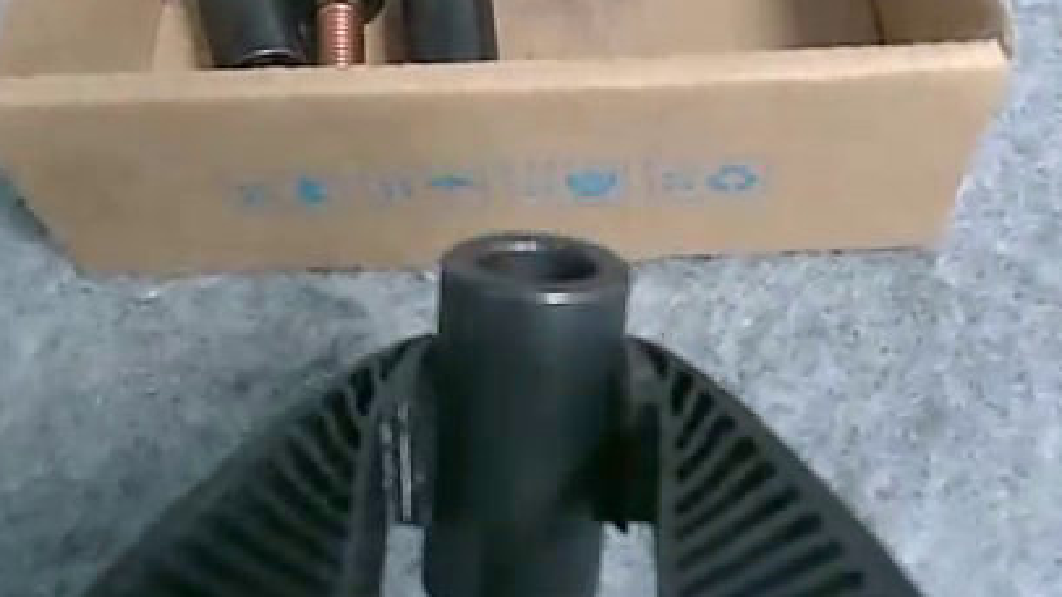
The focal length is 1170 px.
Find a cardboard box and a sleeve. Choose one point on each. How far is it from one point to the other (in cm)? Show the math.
Cardboard box: at (506, 171), depth: about 18.3 cm
Sleeve: at (524, 485), depth: about 11.8 cm
Gap across the image: about 3.1 cm
Depth gap = 18.3 - 11.8 = 6.5 cm
Distance = sqrt(gap across the image^2 + depth gap^2) = sqrt(3.1^2 + 6.5^2) = 7.2 cm
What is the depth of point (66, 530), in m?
0.18
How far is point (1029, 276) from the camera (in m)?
0.20
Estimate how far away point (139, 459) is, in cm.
18.8
